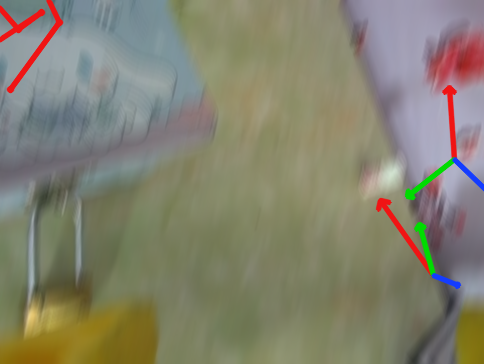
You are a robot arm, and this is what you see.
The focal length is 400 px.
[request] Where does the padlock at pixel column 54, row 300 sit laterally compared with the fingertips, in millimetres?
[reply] left 118 millimetres
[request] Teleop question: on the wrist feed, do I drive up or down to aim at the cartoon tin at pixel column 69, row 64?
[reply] up
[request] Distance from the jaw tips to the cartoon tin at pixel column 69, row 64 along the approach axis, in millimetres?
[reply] 104 millimetres
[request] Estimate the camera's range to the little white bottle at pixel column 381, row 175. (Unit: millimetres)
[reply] 493 millimetres
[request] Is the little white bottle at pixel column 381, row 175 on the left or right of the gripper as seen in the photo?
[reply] right
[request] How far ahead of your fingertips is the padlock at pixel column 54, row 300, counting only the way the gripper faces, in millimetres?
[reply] 61 millimetres
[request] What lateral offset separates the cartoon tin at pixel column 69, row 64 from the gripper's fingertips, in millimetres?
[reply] left 105 millimetres
